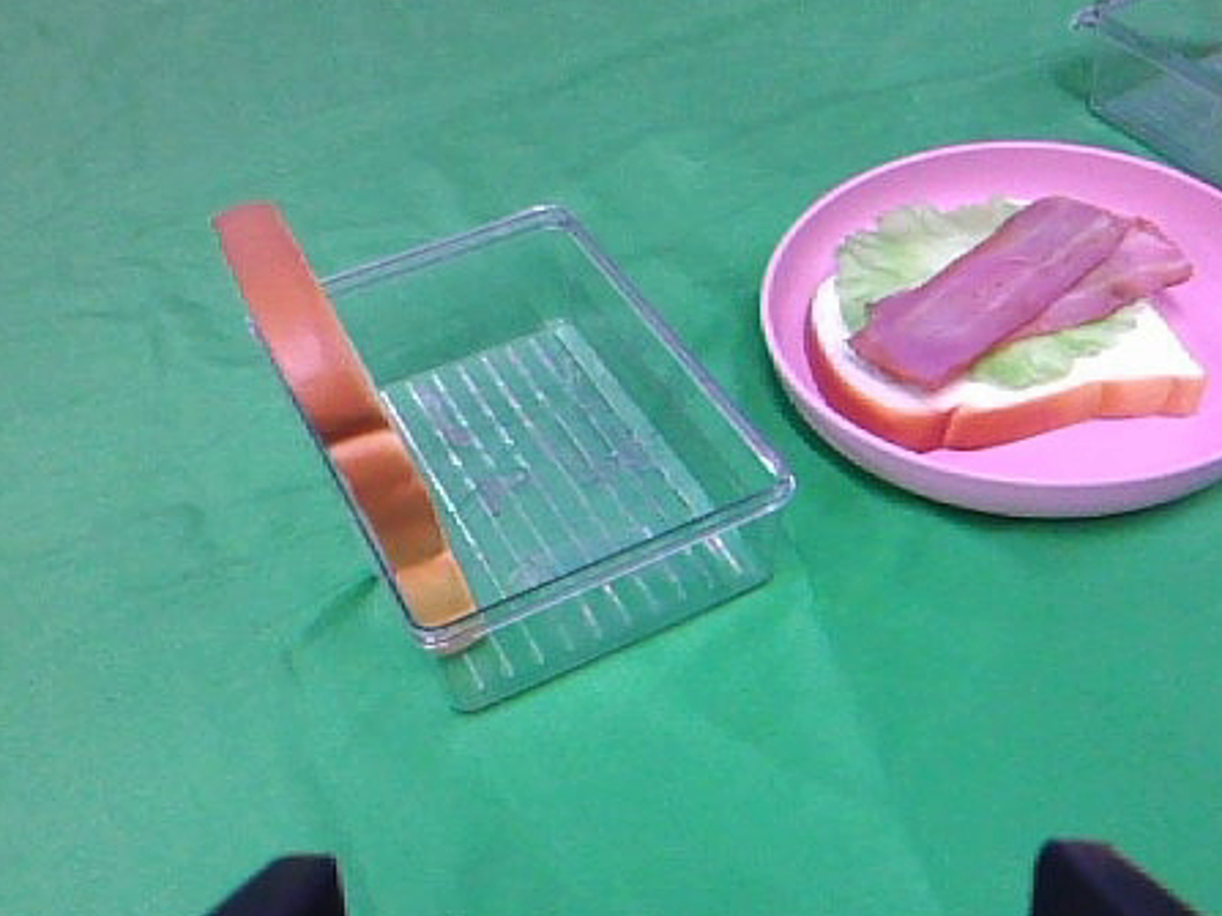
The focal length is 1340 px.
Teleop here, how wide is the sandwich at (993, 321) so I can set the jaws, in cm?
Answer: 13 cm
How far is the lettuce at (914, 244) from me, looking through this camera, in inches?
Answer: 22 in
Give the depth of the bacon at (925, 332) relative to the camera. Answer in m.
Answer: 0.50 m
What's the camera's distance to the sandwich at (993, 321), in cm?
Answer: 50 cm
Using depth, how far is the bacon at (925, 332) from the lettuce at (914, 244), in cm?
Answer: 7 cm
